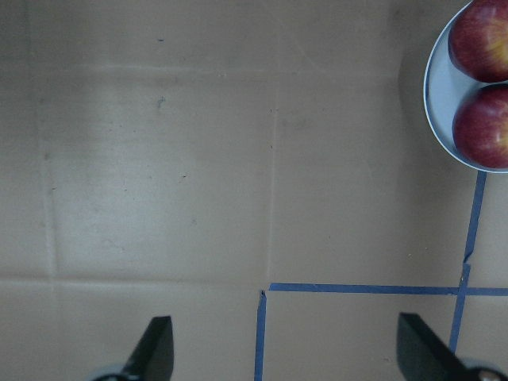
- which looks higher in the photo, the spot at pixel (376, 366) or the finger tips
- The finger tips are higher in the photo.
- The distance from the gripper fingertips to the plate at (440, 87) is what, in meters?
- Straight-line range from the fingertips to the plate at (440, 87): 0.325 m.
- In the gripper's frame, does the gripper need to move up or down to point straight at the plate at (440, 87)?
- In the gripper frame, pointing straight at the plate at (440, 87) requires the gripper to move up.
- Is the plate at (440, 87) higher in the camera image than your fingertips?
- Yes.
